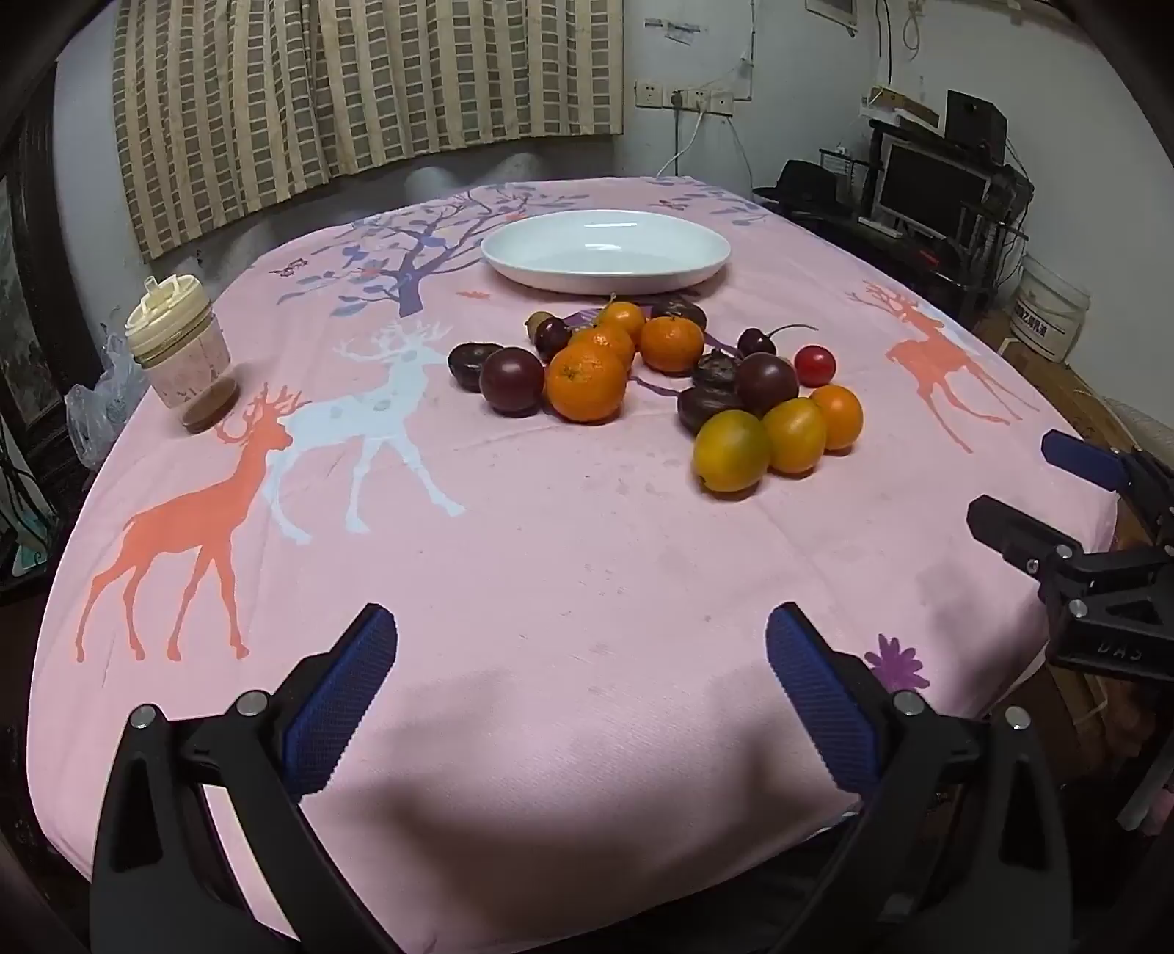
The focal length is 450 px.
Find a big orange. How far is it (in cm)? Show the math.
Location: (585, 376)
Edges: (546, 375), (624, 391)
Apparent span = sqrt((624 - 546)^2 + (391 - 375)^2) = 80 px
Real span: about 4.4 cm
Distance = focal length * real span / apparent span = 450 * 4.4 / 80 = 24.8 cm
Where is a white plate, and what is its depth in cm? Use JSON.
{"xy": [585, 249], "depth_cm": 46.8}
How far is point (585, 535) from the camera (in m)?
0.203
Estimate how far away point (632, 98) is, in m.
0.963
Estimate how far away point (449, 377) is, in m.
0.299
